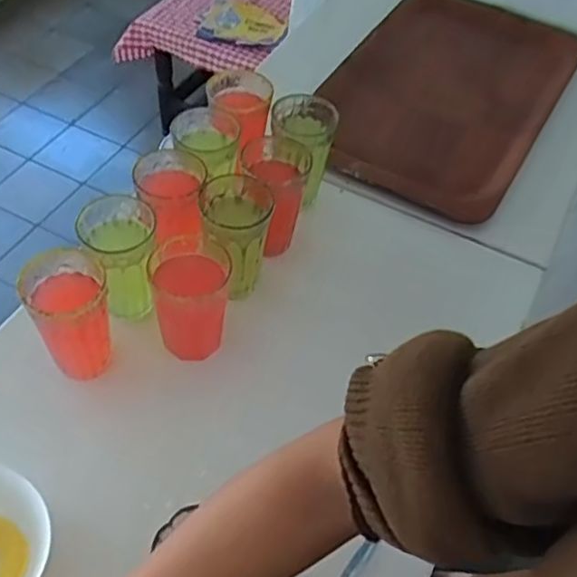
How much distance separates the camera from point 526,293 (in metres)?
0.877

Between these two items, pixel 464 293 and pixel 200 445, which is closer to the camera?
pixel 200 445

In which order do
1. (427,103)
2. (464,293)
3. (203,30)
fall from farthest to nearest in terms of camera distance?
(203,30), (427,103), (464,293)

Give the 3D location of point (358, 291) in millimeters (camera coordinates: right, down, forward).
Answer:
(96, 4, 915)

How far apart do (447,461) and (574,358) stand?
0.206ft

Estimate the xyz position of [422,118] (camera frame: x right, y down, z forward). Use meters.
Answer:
(0.206, -0.263, 1.040)

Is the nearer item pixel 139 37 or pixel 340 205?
pixel 340 205

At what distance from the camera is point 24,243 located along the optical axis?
1.906 metres

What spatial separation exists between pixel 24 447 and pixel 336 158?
0.548 meters

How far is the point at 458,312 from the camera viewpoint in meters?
0.909

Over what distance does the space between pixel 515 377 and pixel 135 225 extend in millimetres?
503

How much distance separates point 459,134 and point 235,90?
0.413 m

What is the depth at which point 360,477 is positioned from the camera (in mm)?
300

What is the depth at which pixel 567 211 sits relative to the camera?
138.9 cm

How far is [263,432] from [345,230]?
294 mm

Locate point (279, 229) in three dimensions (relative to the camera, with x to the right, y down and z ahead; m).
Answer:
(-0.012, -0.071, 0.801)

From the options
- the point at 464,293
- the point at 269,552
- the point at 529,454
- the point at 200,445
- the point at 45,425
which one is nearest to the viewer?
the point at 529,454

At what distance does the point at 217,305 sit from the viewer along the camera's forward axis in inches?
24.74

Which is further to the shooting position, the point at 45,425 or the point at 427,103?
the point at 427,103

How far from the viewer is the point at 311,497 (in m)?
0.324

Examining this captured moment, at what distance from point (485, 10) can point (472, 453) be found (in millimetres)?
1131

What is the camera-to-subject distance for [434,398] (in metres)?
0.280

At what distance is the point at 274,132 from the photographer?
77.0 cm
